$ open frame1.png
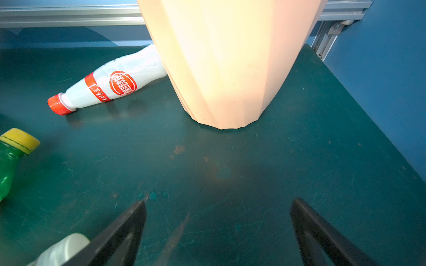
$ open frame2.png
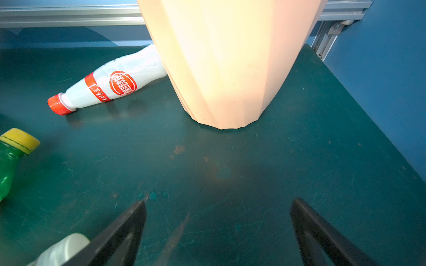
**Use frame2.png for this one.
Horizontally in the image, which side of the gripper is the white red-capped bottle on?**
left

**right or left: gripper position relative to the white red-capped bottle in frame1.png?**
right

